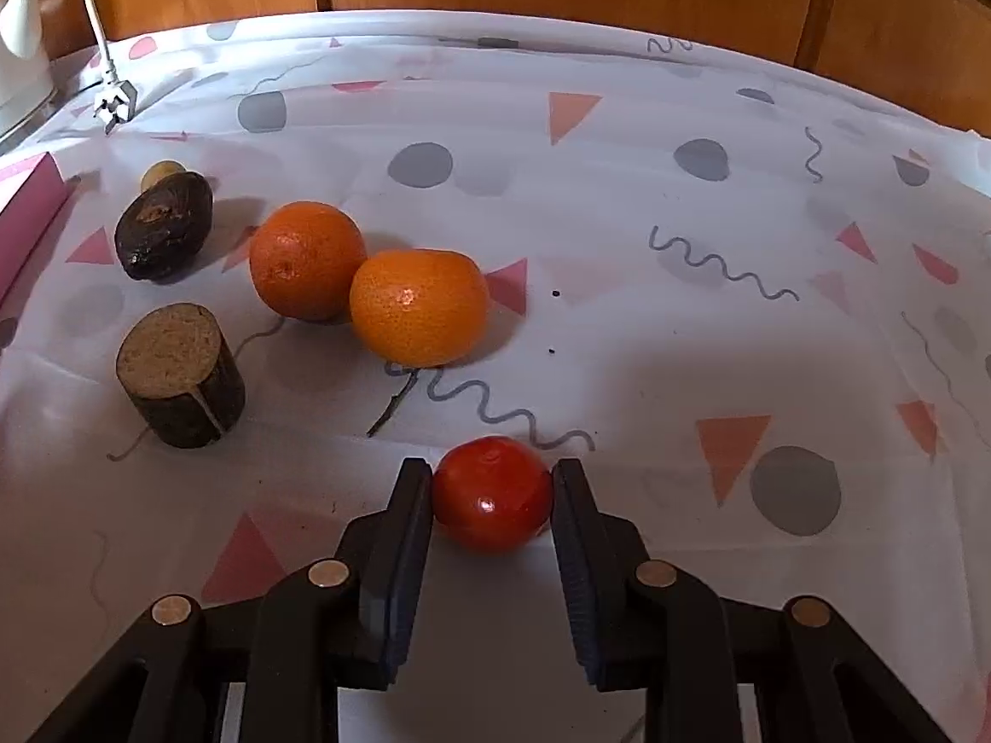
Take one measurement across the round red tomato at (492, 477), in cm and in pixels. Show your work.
True size ~ 2.7 cm
Opposite edges: (492, 436), (492, 554)
Apparent size = 554 - 436 = 118 px
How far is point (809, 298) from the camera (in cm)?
19.0
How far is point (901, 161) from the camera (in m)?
0.220
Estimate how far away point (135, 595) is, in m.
0.102
